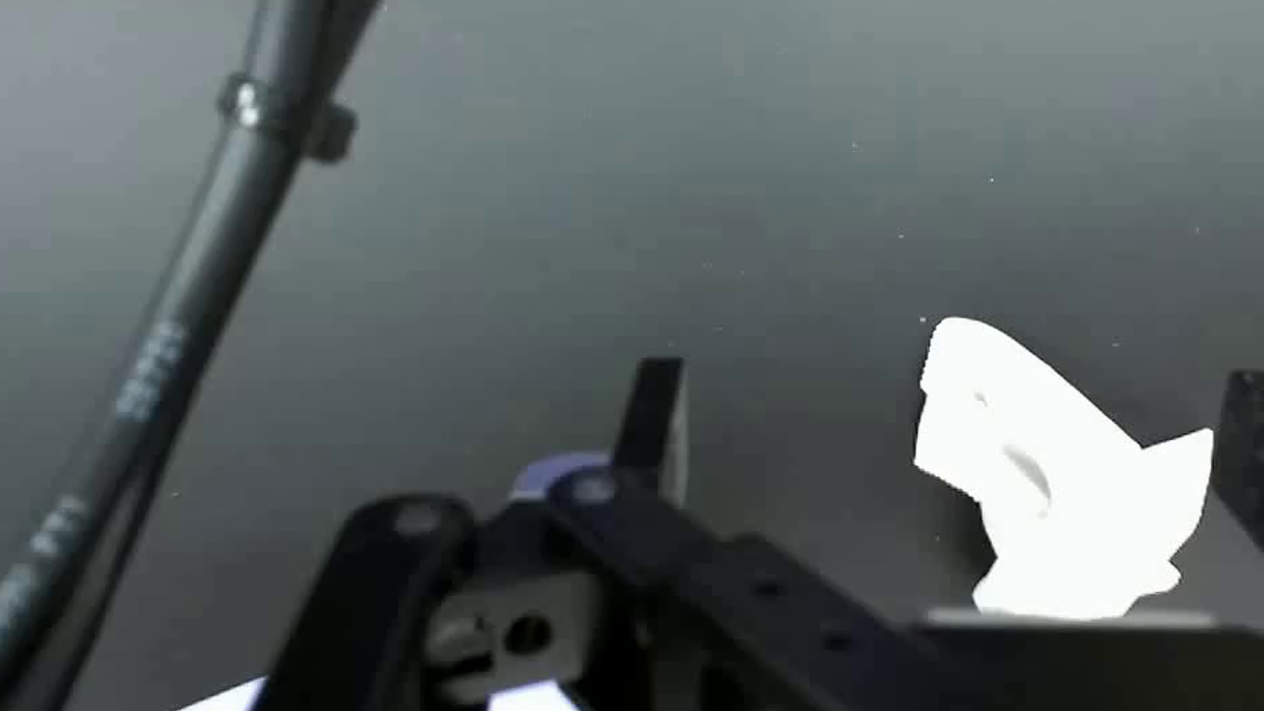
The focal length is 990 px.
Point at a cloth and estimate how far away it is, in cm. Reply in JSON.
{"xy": [1071, 484], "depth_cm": 46.5}
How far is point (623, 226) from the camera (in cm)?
46.4
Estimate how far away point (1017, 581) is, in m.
0.476
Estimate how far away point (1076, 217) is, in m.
0.487
